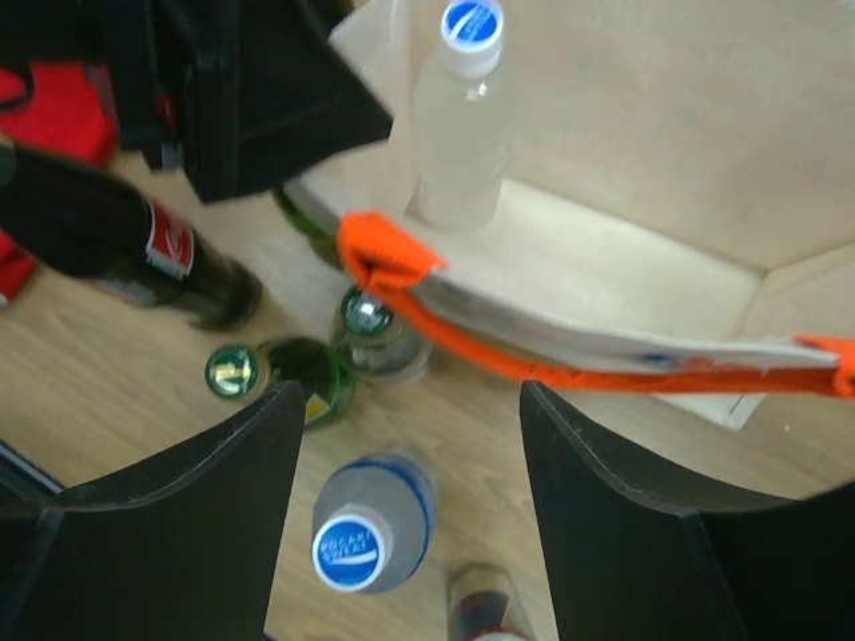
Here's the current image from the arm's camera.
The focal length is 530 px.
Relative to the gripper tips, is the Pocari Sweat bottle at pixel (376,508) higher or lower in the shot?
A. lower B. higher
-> A.
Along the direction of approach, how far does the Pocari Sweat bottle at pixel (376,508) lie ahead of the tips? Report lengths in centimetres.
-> 0.5 centimetres
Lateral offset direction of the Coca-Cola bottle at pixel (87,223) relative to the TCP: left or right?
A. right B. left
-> B.
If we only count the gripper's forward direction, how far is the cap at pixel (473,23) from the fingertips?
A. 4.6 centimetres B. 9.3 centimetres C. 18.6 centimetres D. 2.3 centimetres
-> C.
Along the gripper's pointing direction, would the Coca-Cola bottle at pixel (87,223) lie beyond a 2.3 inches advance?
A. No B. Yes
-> B.
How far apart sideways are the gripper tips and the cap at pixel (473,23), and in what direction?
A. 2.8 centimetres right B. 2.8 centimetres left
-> A.
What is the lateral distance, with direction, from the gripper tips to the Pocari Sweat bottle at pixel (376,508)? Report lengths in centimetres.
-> 1.8 centimetres left
